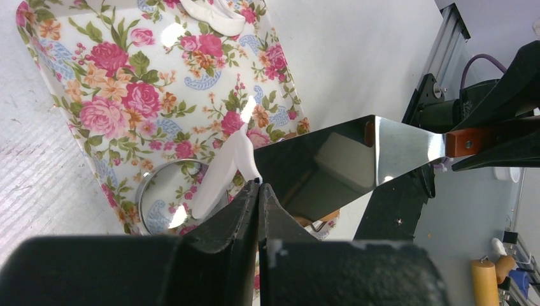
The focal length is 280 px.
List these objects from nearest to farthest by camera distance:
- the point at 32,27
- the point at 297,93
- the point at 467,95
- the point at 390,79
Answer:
the point at 32,27 < the point at 297,93 < the point at 467,95 < the point at 390,79

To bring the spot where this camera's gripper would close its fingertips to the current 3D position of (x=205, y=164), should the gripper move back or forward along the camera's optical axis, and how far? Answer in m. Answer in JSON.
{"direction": "forward", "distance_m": 0.110}

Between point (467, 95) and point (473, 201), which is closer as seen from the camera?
point (467, 95)

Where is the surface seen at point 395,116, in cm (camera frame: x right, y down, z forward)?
(20.8, -6.4, 44.9)

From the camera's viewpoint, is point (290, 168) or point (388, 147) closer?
point (290, 168)

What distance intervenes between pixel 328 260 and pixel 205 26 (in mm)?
283

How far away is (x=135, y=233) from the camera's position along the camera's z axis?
21.8 centimetres

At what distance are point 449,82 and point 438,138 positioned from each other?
16.40 inches

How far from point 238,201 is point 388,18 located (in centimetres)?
47.1

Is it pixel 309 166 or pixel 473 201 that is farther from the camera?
pixel 473 201

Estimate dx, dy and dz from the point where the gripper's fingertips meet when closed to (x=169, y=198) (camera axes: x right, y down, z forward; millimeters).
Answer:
(-82, 20, 91)

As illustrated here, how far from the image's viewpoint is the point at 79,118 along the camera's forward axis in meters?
0.21

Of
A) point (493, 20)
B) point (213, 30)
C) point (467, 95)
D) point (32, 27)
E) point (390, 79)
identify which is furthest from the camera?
point (493, 20)

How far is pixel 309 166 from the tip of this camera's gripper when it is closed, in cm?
6.6

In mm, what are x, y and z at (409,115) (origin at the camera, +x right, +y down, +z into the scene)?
(242, -71, 468)

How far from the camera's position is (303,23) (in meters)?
0.34

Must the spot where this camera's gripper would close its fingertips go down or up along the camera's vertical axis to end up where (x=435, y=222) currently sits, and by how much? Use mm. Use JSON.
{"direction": "down", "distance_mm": 103}

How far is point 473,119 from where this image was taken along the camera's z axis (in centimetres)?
24.1

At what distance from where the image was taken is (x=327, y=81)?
0.36 meters

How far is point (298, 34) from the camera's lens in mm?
339

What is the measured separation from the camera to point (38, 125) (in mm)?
195

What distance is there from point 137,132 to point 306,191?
0.15m

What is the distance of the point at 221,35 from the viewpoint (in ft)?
0.91

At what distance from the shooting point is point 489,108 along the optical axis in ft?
0.74

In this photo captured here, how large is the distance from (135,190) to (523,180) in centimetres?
104.3

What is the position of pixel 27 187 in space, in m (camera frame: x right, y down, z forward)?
(-0.169, 0.022, 0.190)

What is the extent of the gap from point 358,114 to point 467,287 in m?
0.46
